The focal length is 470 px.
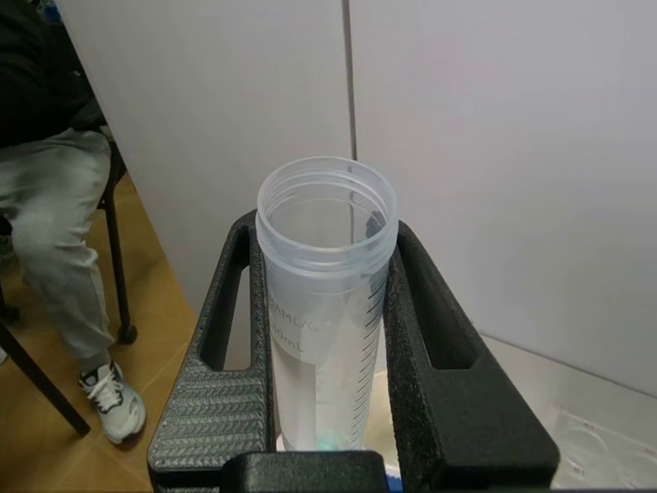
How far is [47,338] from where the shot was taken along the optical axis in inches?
61.93

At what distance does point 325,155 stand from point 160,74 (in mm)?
230

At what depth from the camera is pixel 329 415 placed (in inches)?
5.58

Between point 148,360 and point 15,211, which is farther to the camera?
point 148,360

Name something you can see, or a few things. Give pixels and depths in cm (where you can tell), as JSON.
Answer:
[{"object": "clear test tube", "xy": [325, 294]}, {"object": "seated person", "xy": [6, 158], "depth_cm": 115.0}]

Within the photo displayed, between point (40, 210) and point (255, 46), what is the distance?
91.1 centimetres

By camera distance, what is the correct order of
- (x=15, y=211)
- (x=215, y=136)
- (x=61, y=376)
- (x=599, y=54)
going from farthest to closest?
1. (x=61, y=376)
2. (x=15, y=211)
3. (x=215, y=136)
4. (x=599, y=54)

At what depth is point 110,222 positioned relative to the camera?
58.52 inches

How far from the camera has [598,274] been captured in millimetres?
393

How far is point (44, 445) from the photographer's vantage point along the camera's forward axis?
1.28 metres

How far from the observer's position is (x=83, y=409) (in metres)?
1.35

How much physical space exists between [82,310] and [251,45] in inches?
38.97

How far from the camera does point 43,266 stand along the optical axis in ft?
3.46

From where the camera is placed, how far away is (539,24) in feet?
0.98

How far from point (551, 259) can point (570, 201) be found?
6.1 cm

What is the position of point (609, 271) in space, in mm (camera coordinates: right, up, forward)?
(218, -19, 385)

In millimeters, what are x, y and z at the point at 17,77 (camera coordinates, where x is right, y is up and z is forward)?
(-609, 332, 851)

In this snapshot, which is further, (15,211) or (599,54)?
(15,211)
